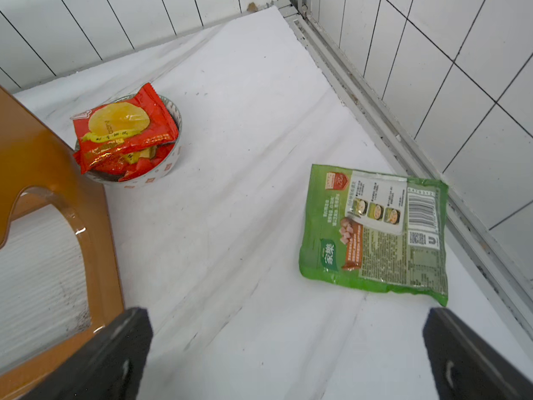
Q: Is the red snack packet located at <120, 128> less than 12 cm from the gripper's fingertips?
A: No
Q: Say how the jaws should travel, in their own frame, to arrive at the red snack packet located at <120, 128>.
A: Left 18.6 cm, down 2.5 cm, forward 23.3 cm
